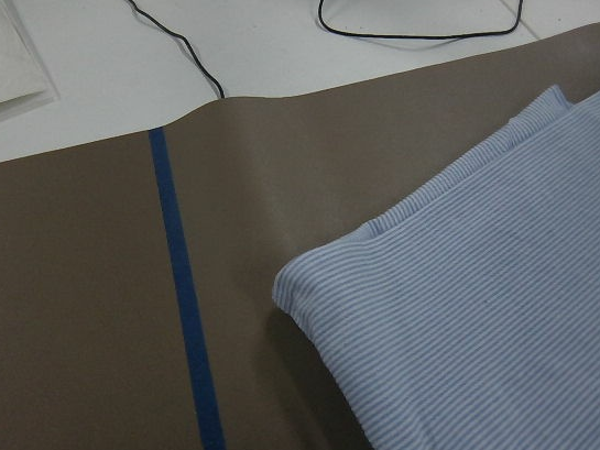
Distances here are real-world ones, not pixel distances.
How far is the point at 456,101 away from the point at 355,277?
0.176 m

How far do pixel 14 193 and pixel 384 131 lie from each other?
23.6 cm

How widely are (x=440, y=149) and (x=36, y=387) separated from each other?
26.2cm

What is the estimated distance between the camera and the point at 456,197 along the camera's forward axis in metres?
0.299

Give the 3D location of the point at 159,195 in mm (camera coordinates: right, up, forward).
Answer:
(-85, 18, 312)

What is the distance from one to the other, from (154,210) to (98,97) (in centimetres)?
28.3

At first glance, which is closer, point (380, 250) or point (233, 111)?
point (380, 250)

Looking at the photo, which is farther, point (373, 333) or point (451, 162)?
point (451, 162)

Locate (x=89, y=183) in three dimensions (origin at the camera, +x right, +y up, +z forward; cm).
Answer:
(-13.0, 2.6, 32.0)

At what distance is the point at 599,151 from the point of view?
1.042ft

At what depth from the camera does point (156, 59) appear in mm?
563

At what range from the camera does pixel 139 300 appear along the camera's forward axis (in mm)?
270

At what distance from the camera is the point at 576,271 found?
0.877 ft

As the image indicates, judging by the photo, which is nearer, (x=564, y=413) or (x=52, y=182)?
(x=564, y=413)

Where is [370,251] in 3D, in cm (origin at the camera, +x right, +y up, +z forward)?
(3.6, -1.4, 26.2)

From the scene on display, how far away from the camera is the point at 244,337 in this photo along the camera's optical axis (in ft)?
0.838

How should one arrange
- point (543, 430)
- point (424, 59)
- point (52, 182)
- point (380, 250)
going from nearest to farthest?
point (543, 430) → point (380, 250) → point (52, 182) → point (424, 59)

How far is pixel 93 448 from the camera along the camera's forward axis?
0.747 ft

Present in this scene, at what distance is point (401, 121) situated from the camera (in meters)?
0.341

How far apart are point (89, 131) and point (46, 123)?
0.154ft

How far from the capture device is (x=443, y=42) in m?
0.564

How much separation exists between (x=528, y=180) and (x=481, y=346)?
0.116 meters

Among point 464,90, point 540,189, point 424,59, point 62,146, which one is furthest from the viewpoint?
point 424,59
